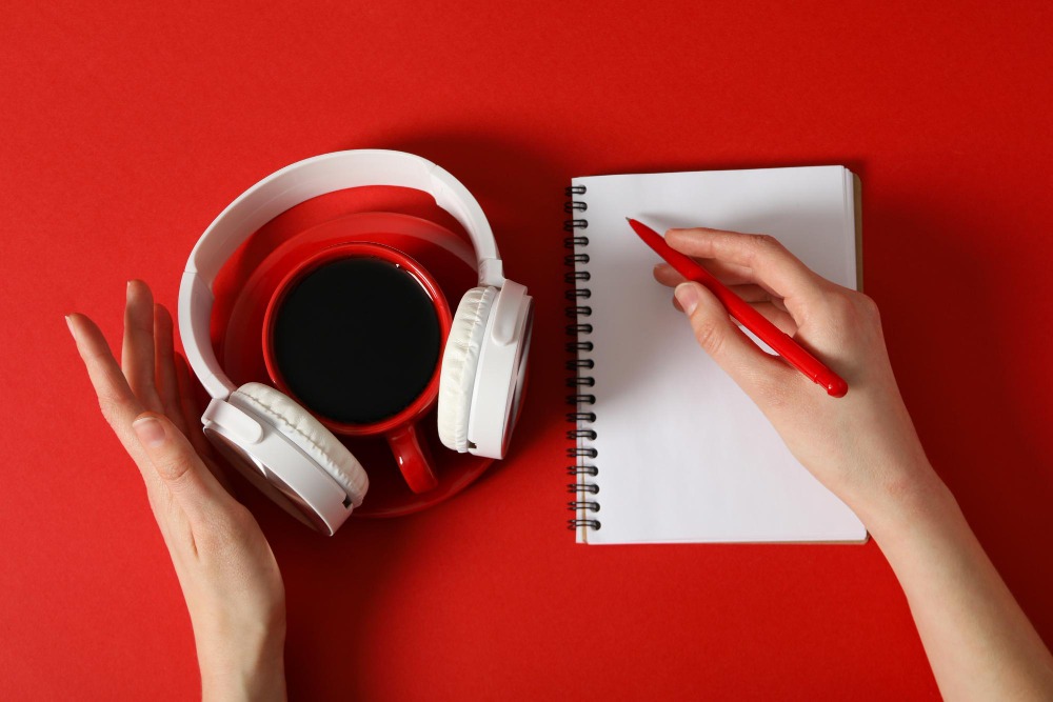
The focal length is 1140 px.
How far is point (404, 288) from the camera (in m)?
0.567
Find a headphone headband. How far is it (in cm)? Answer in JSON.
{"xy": [296, 194], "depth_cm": 60.2}
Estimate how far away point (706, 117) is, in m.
0.628
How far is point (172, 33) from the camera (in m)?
0.640
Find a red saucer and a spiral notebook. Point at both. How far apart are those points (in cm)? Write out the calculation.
Red saucer: at (262, 284), depth: about 60.6 cm
Spiral notebook: at (663, 375), depth: about 60.5 cm
Offset in the image plane: about 21.8 cm
Depth offset = 60.6 - 60.5 = 0.1 cm
Distance = sqrt(offset in the image plane^2 + depth offset^2) = sqrt(21.8^2 + 0.1^2) = 21.8 cm
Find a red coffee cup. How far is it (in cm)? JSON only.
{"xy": [358, 307], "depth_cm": 56.5}
